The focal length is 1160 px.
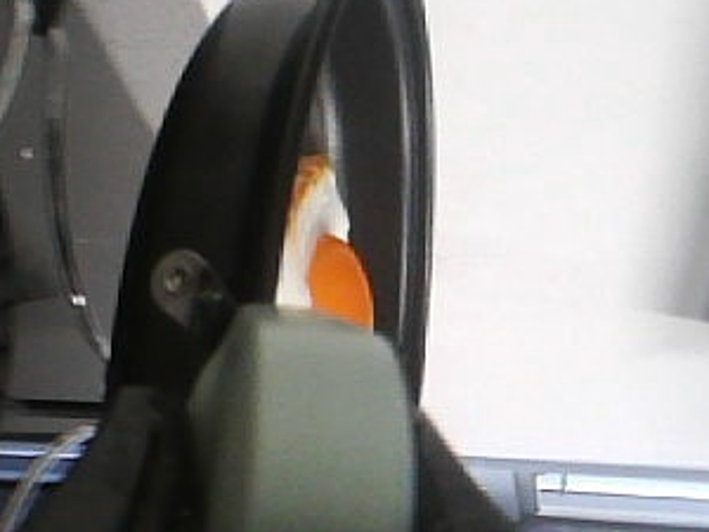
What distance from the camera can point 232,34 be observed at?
0.194 metres

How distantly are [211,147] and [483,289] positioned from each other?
27.48 inches

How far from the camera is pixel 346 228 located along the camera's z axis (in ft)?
0.949

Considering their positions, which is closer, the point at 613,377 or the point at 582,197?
the point at 582,197

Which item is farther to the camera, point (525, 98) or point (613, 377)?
point (613, 377)

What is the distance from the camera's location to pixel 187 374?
168 millimetres

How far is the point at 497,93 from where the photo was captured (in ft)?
2.039

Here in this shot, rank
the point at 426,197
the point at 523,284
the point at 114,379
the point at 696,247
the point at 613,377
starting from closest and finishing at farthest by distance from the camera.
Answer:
1. the point at 114,379
2. the point at 426,197
3. the point at 696,247
4. the point at 523,284
5. the point at 613,377

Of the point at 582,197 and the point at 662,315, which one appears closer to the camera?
the point at 582,197

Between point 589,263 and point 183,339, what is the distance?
2.176ft

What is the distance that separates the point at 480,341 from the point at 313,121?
725 millimetres

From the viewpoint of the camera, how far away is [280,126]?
0.181 meters

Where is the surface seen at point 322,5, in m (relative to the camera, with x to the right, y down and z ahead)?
(-0.005, -0.044, 0.196)

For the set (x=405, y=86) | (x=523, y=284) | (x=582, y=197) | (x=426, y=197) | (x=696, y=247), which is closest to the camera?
(x=405, y=86)

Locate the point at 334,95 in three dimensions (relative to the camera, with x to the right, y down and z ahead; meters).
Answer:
(-0.005, -0.041, 0.275)

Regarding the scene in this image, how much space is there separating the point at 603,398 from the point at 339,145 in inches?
32.29

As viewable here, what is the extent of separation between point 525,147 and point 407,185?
391mm

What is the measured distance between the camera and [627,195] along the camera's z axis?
0.710 m

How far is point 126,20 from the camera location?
476 mm

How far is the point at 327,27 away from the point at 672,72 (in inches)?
16.92

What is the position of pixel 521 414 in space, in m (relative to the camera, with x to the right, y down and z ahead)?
(0.157, 0.141, 1.122)

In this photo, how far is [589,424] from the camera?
113.0 centimetres

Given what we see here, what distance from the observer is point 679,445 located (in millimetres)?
1154
